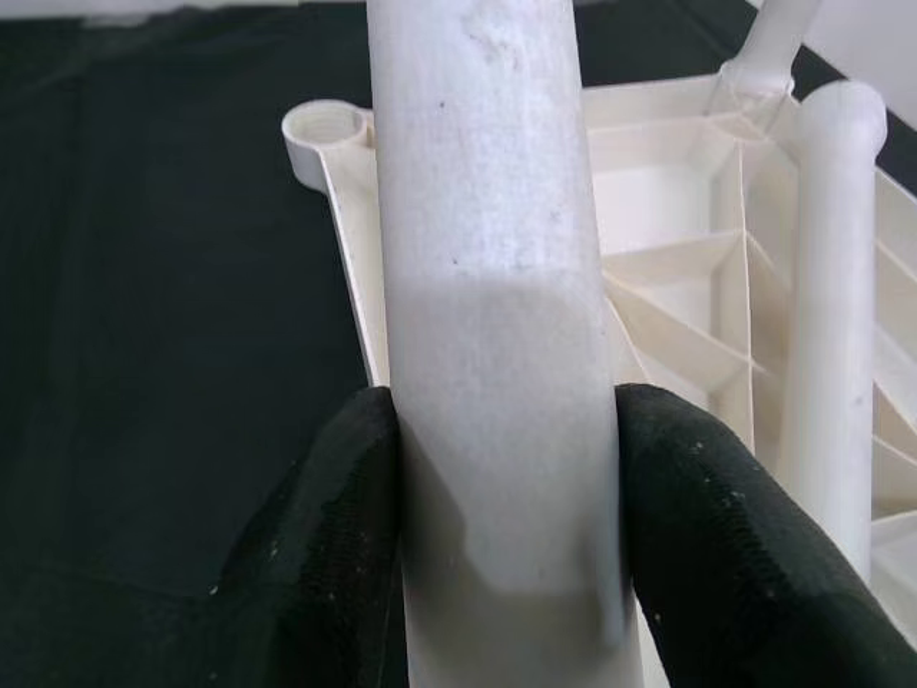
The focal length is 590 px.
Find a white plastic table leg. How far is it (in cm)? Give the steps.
Pixel: (495, 301)
Edge pixels: (390, 351), (607, 336)
Size in the image = sqrt((607 - 390)**2 + (351 - 336)**2) = 218 px
Physical size ~ 3.4 cm
Distance from the camera = focal length * physical size / size in the image = 590 * 3.4 / 218 = 9.2 cm
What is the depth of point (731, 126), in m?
0.352
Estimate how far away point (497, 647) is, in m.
0.079
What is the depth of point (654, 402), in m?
0.085
